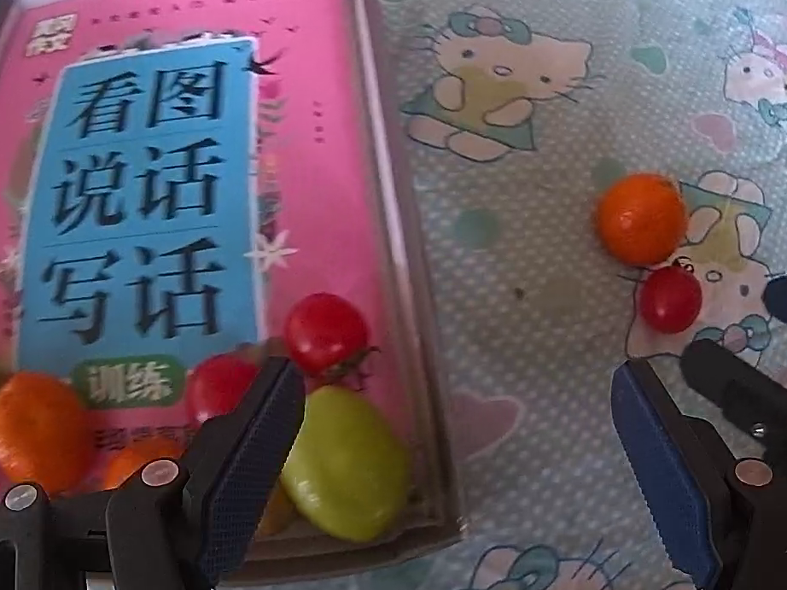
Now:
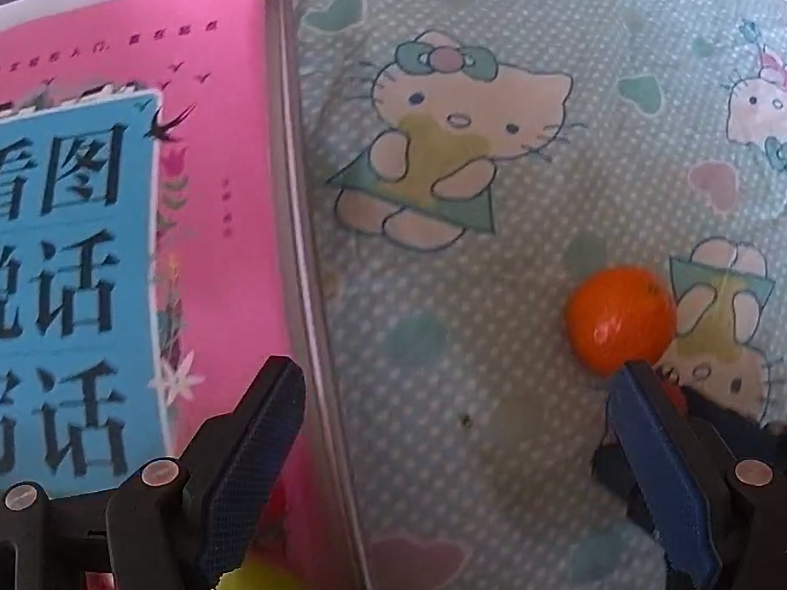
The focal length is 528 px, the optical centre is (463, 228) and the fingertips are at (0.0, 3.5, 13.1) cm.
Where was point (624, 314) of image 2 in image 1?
[646, 208]
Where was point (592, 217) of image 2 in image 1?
[613, 146]
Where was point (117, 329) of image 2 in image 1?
[219, 212]
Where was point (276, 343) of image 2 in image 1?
[363, 224]
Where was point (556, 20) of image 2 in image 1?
[578, 2]
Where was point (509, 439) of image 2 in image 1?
[554, 311]
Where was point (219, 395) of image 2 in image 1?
[314, 262]
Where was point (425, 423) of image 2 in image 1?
[484, 292]
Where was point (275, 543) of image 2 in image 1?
[355, 383]
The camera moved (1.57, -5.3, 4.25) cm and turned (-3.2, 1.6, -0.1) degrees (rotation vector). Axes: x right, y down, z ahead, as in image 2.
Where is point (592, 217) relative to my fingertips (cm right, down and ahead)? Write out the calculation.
In image 1: (613, 146)
Lens distortion: small
With the camera's turn undone = (613, 146) rotated by (3.2, -1.6, 0.1) degrees = (599, 116)
Shift in y = 116 - 217 = -101 px
Pixels from centre = 116 - 228 = -112 px
Depth = (focal length * move down - pixels from centre * move ahead) / shift = (528 * (-5.3) - (-112) * 4.25) / (-101) = (-2798.4 - (-476)) / (-101) = -2322.4 / (-101) = 23.0 cm
Right of the camera = (x - centre x) * depth / focal length = (592 - 463) * 23.0 / 528 = 5.6 cm
Down from the camera = (y - centre y) * depth / focal length = (217 - 228) * 23.0 / 528 = -0.5 cm
Offset = (right, down, depth) - fingertips = (5.6, -0.5, 23.0) - (0.0, 3.5, 13.1) = (5.6, -4.0, 9.9) cm
Between the fingers? no
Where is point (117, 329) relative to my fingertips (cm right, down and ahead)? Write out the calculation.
In image 1: (219, 212)
Lens distortion: too large to triangulate
Depth by eye: about 15.2 cm
Right of the camera: about -12.0 cm
Down from the camera: about 3.5 cm
Offset = (right, down, depth) - fingertips = (-12.0, 3.5, 15.2) - (0.0, 3.5, 13.1) = (-12.0, 0.0, 2.1) cm
Between the fingers? no
